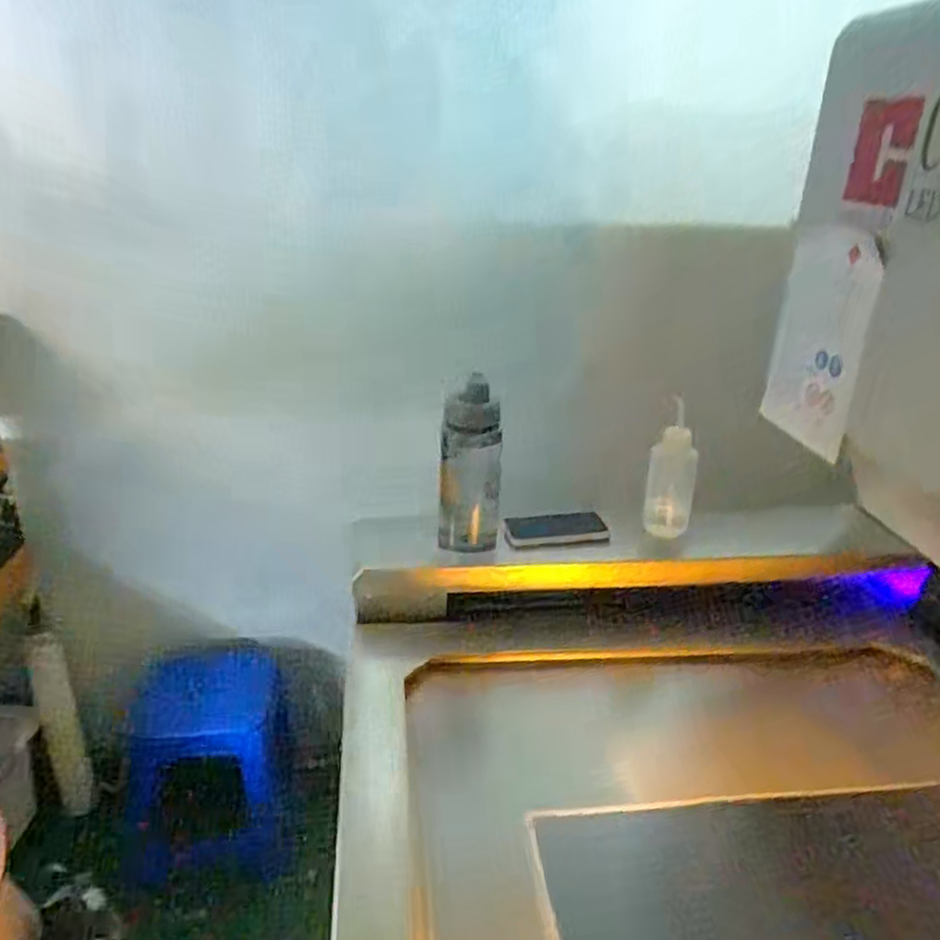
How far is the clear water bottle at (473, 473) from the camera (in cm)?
105.4
